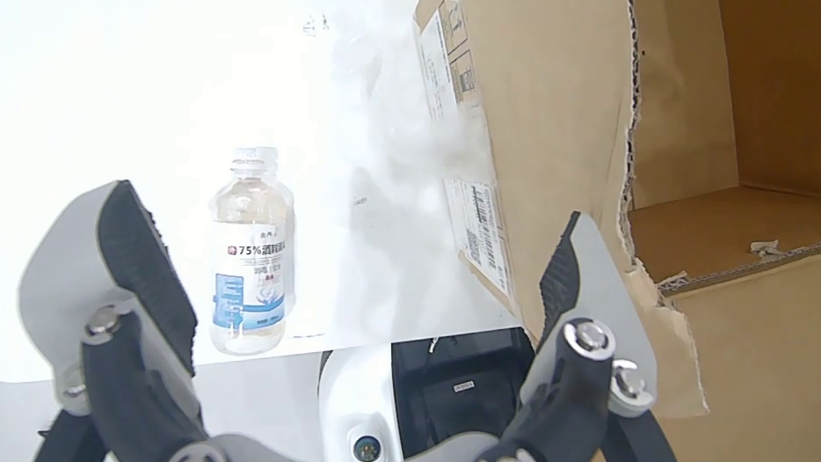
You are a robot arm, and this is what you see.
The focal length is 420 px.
- How wide does the blue-and-white label measure in cm? Format: JSON
- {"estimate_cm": 5.7}
- Longest side of the blue-and-white label — how long in cm? Format: JSON
- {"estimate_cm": 9.0}
